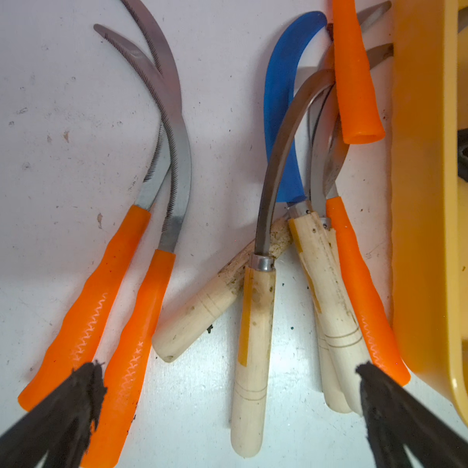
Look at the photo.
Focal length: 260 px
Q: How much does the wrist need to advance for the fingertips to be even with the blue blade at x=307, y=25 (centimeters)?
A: 19.7
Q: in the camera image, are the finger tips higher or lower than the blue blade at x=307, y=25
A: lower
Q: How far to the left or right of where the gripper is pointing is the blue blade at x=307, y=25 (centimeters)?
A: 6.8 to the right
